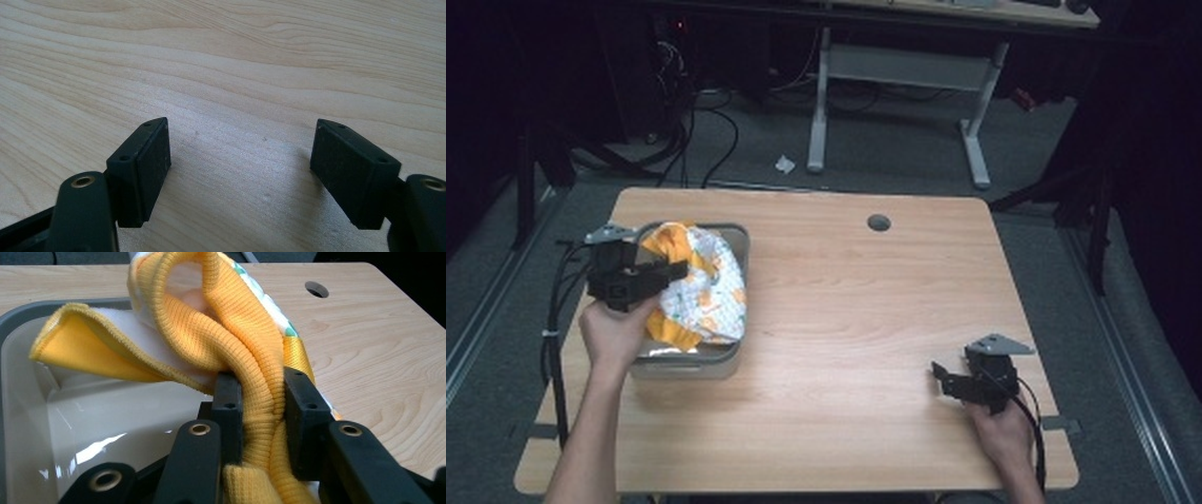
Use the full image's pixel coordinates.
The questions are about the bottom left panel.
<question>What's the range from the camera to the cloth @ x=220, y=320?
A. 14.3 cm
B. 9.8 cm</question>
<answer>B</answer>
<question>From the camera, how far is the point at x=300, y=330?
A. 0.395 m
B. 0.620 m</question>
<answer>A</answer>
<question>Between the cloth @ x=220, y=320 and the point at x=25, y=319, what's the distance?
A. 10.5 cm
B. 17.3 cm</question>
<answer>B</answer>
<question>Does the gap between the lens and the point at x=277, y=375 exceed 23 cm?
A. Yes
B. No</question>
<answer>B</answer>
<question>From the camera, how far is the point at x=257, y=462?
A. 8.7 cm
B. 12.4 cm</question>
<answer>A</answer>
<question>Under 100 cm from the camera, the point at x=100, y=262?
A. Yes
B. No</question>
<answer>B</answer>
